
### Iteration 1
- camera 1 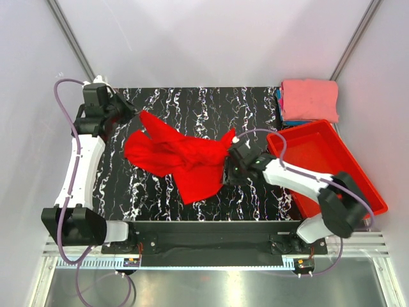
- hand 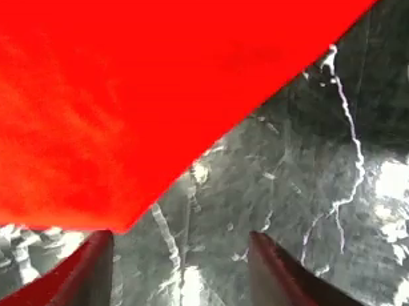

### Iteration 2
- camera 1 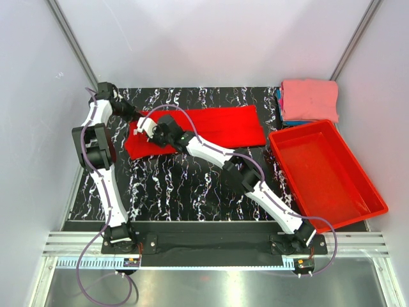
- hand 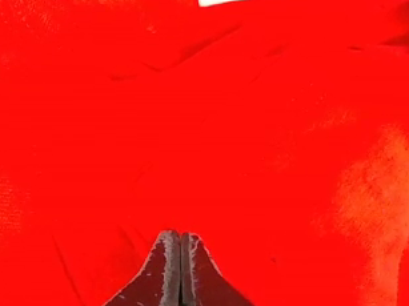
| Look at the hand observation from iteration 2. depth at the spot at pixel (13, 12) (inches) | 6.7 |
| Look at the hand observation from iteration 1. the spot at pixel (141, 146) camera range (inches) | 8.0 |

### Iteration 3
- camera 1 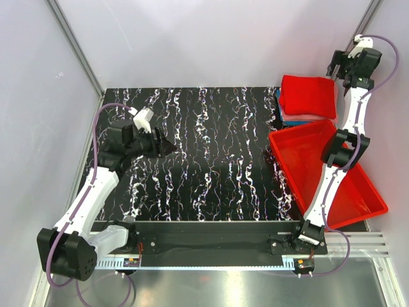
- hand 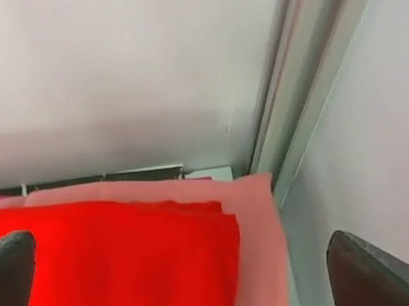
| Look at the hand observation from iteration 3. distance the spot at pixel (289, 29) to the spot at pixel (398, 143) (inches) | 2.8 |
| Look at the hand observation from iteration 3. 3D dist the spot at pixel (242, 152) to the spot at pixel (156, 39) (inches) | 5.7 |
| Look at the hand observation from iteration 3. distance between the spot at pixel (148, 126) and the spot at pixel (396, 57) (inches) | 7.2 |
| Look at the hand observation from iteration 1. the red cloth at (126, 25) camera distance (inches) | 7.4 |
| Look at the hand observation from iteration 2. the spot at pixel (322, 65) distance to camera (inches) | 7.3 |
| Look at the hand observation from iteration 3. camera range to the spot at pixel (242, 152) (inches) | 15.3 |
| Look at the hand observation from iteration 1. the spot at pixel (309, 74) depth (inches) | 6.8 |
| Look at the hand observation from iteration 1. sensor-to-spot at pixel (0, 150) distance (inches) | 9.0 |
